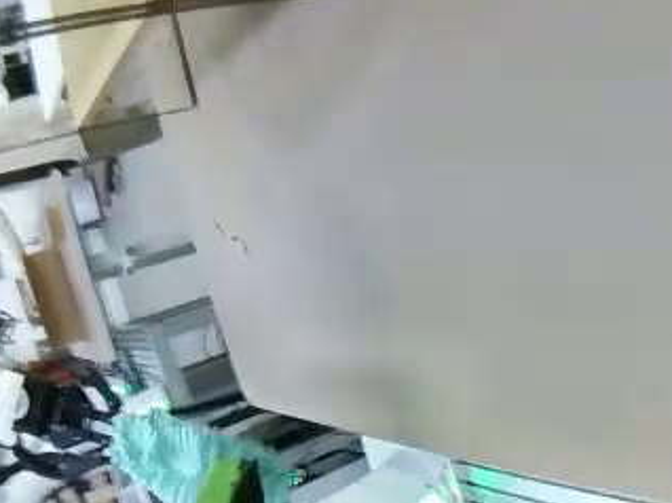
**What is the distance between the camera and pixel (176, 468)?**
That's 70.6 cm.

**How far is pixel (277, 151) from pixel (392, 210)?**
Just about 20.7 cm.

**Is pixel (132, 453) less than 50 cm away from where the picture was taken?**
no

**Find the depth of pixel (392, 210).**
About 63.0 cm.

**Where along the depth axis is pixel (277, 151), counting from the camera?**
Approximately 79.3 cm.

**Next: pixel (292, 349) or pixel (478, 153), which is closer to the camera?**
I'd say pixel (478, 153).

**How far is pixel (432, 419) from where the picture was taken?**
I'd say 67.3 cm.

